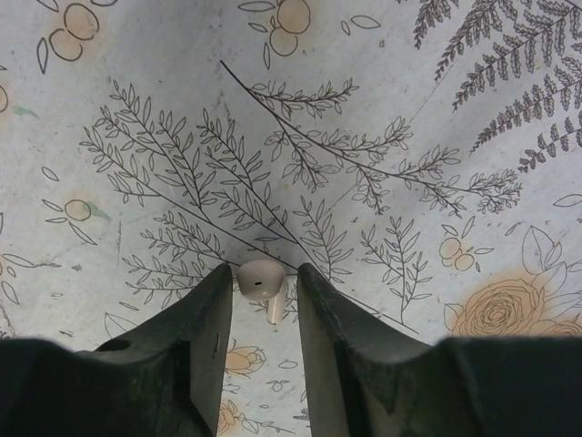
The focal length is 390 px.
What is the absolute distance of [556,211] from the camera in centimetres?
16.2

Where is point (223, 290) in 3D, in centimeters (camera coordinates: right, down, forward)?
(-2.1, 2.2, 11.7)

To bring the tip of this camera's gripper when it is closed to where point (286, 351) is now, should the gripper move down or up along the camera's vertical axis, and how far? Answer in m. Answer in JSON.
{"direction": "down", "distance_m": 0.038}

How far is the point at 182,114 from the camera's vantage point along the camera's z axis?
122 mm

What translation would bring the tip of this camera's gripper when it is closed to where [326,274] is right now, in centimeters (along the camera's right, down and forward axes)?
(2.5, 0.2, 0.8)

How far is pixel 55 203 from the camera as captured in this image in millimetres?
127

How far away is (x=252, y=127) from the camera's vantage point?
12.8 centimetres

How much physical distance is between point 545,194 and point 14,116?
7.45 inches

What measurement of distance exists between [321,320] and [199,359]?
0.028 meters

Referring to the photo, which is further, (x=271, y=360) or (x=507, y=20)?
(x=271, y=360)

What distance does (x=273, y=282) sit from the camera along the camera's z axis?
0.496 feet

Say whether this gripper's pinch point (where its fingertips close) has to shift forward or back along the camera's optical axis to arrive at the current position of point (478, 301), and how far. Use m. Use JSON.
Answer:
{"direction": "forward", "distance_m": 0.028}

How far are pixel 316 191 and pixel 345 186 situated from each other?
0.010 meters

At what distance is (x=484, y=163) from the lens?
148 mm

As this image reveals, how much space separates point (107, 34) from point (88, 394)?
106mm

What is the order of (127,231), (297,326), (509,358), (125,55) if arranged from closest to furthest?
(509,358), (125,55), (127,231), (297,326)

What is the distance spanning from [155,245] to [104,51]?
2.57 inches

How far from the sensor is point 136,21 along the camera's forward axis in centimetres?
11.0

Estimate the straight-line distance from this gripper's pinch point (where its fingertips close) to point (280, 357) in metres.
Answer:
0.047

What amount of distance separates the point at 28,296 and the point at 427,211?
0.504ft

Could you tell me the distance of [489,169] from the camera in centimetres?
14.9

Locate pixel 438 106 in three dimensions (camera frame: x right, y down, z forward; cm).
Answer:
(4.9, -3.8, 13.6)

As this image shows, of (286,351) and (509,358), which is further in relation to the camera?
(286,351)

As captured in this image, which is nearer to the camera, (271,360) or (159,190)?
(159,190)

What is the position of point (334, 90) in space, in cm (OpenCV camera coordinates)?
(1.4, -4.1, 12.8)

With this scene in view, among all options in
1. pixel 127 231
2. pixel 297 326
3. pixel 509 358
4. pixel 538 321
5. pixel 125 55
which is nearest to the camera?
pixel 509 358

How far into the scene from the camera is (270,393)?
0.180 metres
